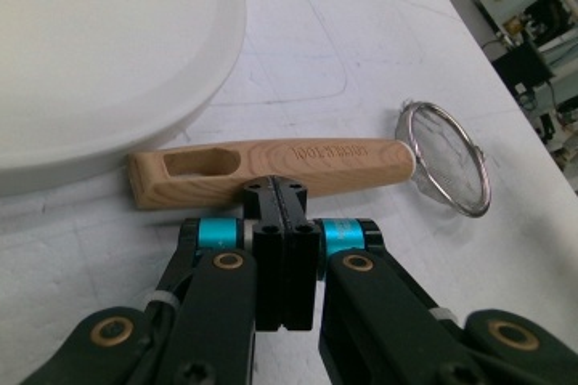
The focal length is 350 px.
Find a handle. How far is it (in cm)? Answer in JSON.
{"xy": [174, 186], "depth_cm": 9.2}
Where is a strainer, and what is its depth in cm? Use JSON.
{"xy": [448, 177], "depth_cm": 20.8}
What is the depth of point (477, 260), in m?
0.190
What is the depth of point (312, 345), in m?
0.106
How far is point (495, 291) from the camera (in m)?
0.188
